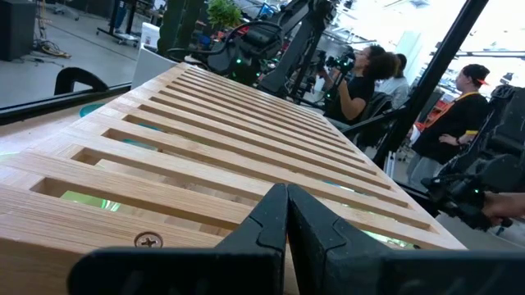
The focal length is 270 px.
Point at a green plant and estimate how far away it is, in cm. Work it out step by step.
Location: (225, 15)
Edge pixels: (208, 13), (240, 13)
Span in the image = 240 - 208 = 32 px
Physical span ≈ 21.9 cm
Depth = focal length × physical span / span in the image = 270 × 21.9 / 32 = 184.8 cm
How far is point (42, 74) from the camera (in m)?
2.799
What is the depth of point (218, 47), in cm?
52.6
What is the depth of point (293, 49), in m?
0.706
